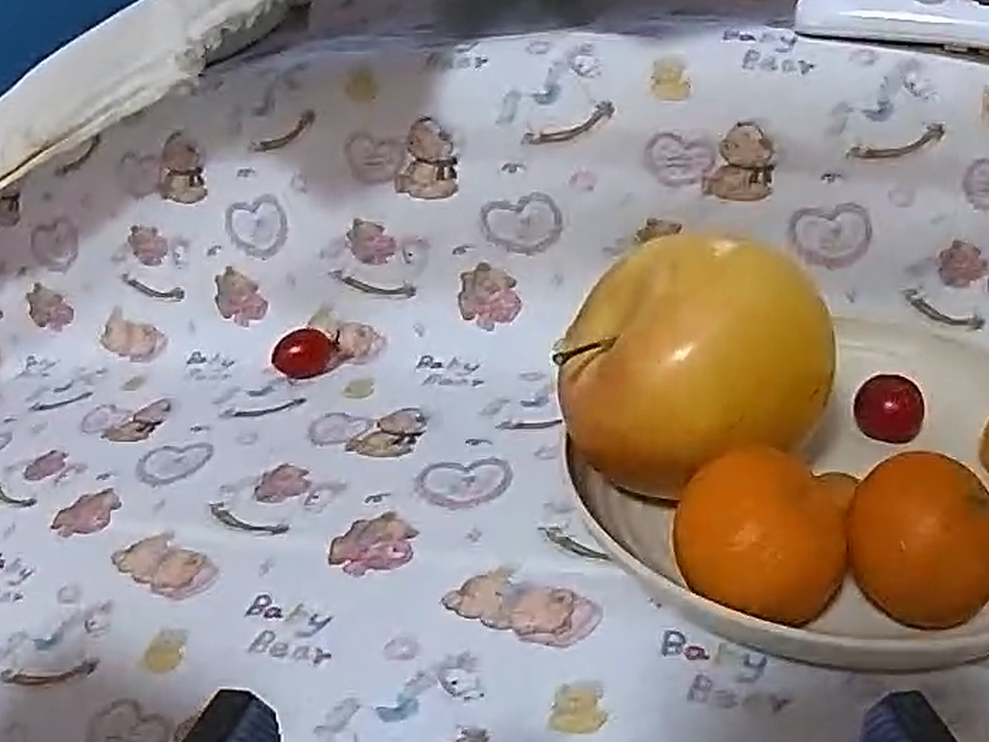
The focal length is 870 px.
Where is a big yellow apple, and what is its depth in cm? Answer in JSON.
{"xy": [701, 350], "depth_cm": 24.3}
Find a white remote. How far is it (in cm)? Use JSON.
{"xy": [897, 4], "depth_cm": 29.0}
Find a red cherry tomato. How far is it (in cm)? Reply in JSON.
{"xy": [890, 408], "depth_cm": 30.8}
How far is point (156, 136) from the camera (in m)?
0.367
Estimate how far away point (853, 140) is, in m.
0.315
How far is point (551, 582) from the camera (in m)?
0.270
